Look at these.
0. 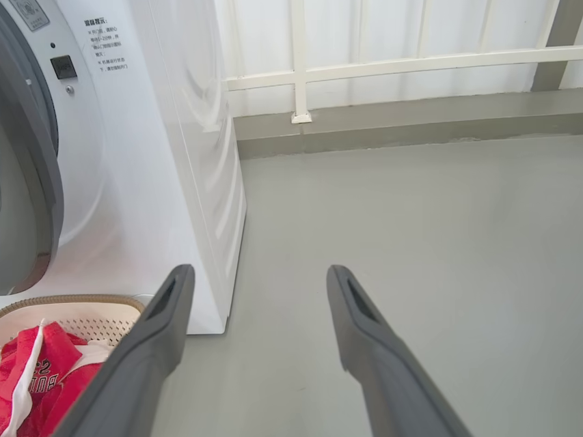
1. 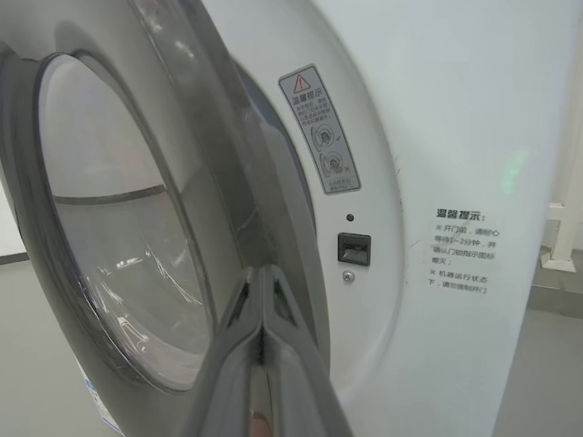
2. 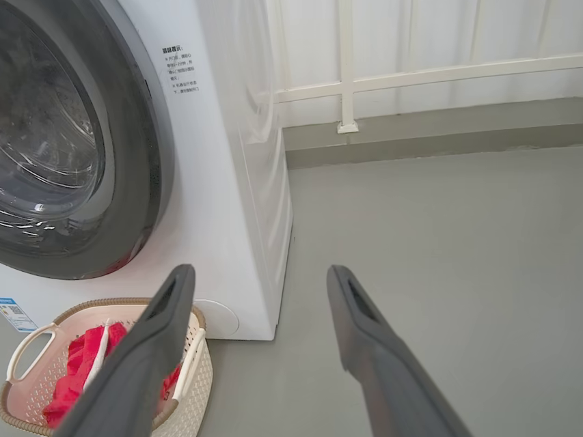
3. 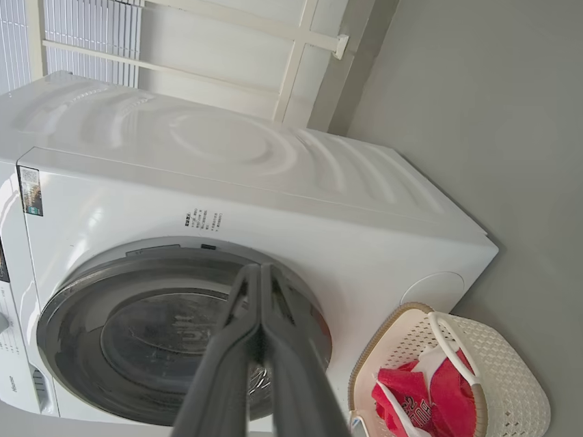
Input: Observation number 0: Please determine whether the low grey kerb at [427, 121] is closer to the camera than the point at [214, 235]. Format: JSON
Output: {"answer": false}
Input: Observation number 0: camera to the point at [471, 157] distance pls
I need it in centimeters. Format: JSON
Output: {"answer_cm": 115.9}
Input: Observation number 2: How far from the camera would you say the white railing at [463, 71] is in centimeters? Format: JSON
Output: {"answer_cm": 126.5}
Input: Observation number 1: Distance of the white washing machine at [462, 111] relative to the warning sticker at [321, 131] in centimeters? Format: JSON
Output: {"answer_cm": 8.3}
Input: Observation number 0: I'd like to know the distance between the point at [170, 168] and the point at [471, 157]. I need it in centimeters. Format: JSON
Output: {"answer_cm": 105.0}
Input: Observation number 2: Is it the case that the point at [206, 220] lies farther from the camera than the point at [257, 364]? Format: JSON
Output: {"answer": false}
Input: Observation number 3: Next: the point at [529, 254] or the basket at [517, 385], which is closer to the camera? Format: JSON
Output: {"answer": "basket at [517, 385]"}
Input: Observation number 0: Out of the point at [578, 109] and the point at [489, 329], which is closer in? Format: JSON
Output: {"answer": "point at [489, 329]"}
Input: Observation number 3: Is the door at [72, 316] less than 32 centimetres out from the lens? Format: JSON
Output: {"answer": false}
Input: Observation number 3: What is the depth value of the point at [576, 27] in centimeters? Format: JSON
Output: {"answer_cm": 54.8}
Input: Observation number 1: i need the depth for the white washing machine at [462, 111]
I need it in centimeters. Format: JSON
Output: {"answer_cm": 18.8}
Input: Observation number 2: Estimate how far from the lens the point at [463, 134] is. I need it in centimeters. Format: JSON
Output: {"answer_cm": 120.9}
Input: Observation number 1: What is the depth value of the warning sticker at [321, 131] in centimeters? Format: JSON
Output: {"answer_cm": 23.5}
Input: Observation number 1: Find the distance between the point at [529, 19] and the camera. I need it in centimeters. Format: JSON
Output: {"answer_cm": 16.1}
